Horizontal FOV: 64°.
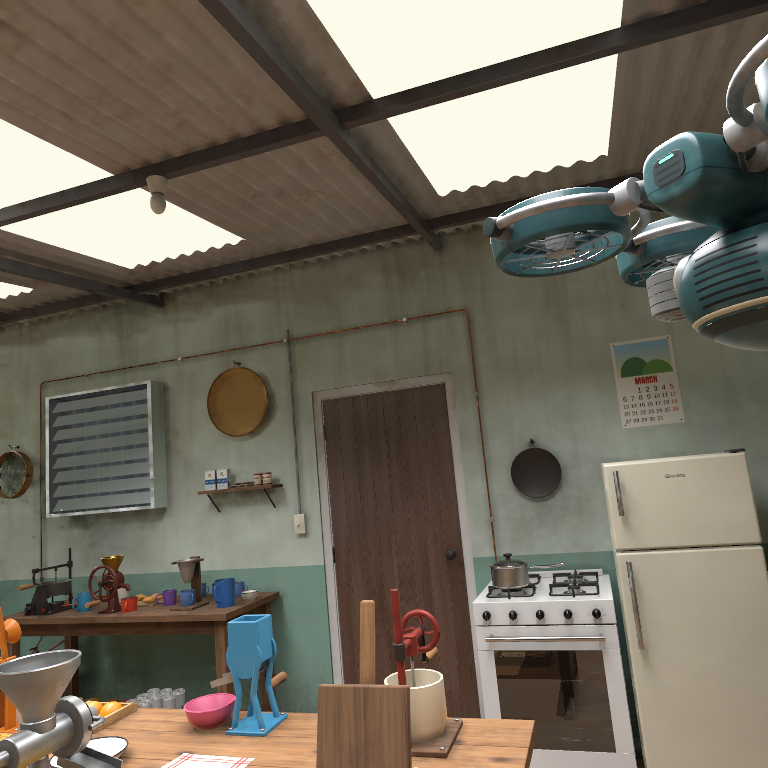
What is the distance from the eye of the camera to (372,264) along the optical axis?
149.00 inches

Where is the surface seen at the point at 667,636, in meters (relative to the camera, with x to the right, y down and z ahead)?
(1.147, 1.022, 2.470)

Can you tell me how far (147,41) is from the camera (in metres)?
1.671

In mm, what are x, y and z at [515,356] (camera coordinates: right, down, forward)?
(740, -155, 3437)

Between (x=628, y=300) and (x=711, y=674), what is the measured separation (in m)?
1.818

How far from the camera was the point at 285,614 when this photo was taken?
145.38 inches

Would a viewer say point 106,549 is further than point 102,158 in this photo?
Yes

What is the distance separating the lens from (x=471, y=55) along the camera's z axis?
1.919m

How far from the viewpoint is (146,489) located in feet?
13.496

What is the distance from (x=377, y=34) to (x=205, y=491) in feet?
9.411

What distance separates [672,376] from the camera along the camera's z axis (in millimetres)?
3166

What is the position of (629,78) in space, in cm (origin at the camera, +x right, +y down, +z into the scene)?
(86.8, -108.1, 215.9)

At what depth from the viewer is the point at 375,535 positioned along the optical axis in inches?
141.90

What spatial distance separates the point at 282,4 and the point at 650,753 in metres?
2.926

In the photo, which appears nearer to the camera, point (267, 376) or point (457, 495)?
point (457, 495)

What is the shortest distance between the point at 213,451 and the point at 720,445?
9.688ft

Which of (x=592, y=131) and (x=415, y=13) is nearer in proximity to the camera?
(x=415, y=13)

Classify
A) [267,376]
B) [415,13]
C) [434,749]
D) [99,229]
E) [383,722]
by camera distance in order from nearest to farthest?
[383,722] → [434,749] → [415,13] → [99,229] → [267,376]

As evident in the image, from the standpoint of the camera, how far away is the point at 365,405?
12.210 feet

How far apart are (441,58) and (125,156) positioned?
1.218 meters

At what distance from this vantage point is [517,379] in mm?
3418

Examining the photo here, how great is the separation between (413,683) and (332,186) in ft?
6.918

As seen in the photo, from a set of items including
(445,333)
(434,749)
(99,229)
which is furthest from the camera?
(445,333)
